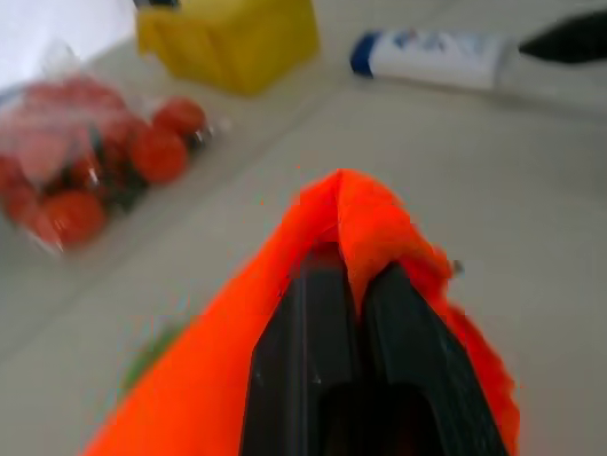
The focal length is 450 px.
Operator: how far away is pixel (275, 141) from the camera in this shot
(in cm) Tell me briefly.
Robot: Somewhere near 34.4 centimetres.
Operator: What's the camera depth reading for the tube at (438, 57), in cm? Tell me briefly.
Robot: Maybe 33.1 centimetres.
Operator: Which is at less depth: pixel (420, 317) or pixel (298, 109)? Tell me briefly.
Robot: Pixel (420, 317).
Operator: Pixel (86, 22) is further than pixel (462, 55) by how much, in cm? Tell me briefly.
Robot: 46.8 centimetres.
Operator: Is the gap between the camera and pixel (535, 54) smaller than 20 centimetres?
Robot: Nope.
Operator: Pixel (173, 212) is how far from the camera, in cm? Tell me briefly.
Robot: It's about 30.8 centimetres away.
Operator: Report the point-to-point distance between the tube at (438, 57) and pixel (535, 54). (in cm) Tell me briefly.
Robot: I get 10.0 centimetres.
